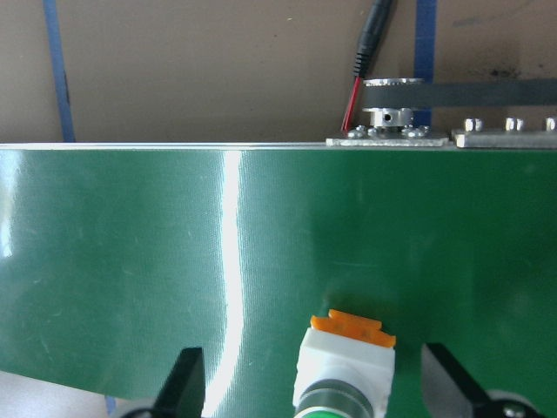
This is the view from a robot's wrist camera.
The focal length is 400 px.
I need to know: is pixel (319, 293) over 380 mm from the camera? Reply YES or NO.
NO

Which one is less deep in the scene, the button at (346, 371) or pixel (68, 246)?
the button at (346, 371)

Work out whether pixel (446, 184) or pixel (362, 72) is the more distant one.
pixel (362, 72)

